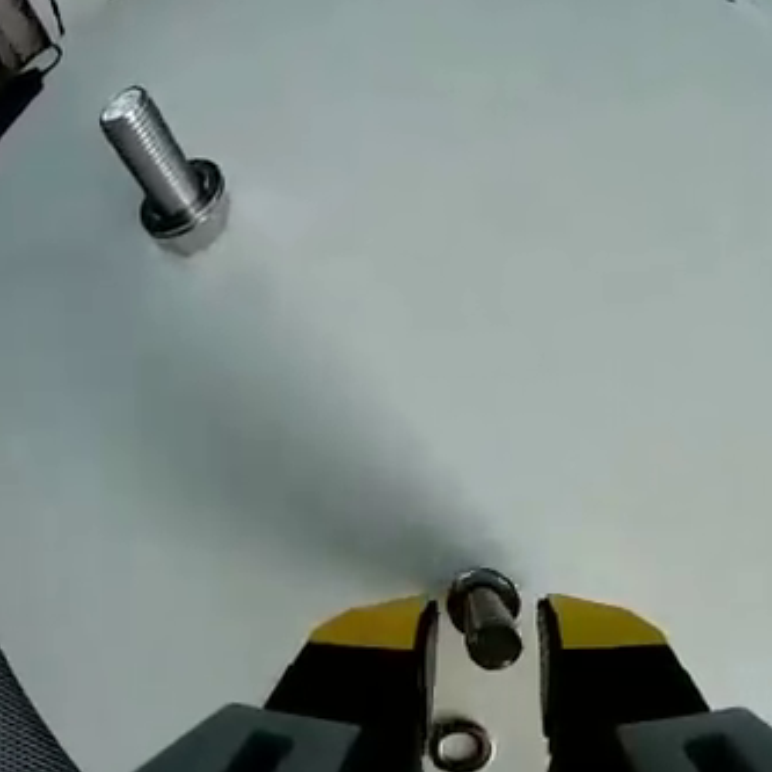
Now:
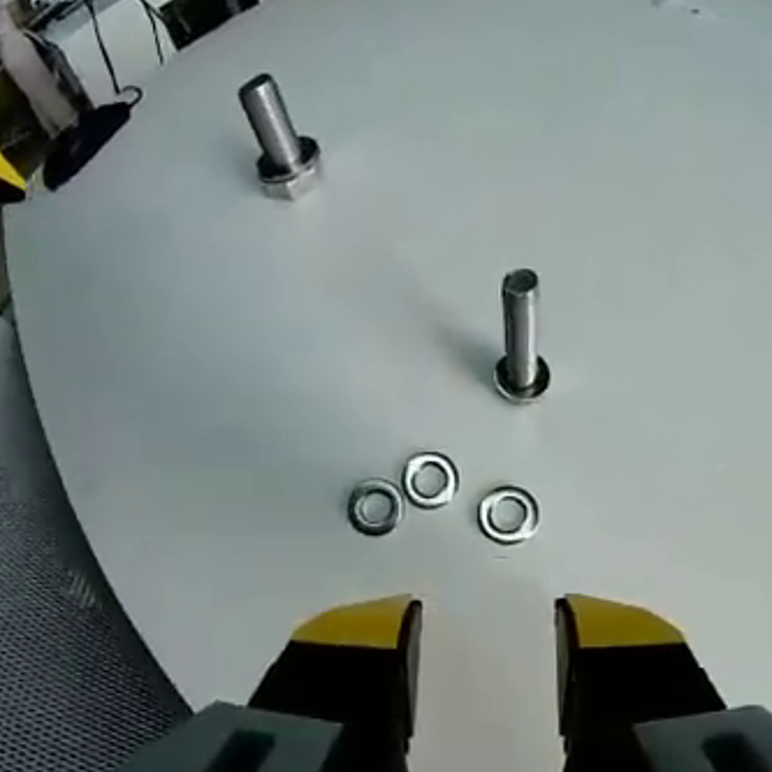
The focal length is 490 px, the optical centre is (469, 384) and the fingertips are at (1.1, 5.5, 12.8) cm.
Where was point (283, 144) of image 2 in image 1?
[172, 183]
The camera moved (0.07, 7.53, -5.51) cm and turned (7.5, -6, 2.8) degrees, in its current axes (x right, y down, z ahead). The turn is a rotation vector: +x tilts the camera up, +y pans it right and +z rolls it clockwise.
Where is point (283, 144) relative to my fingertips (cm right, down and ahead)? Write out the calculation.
In image 1: (172, 183)
Lens distortion: too large to triangulate
Depth by eye ≈ 21.1 cm
Right of the camera ≈ -9.3 cm
Down from the camera ≈ -12.0 cm
Offset = (right, down, depth) - fingertips = (-9.3, -12.0, 21.1) - (1.1, 5.5, 12.8) = (-10.4, -17.5, 8.3) cm
Between the fingers? no
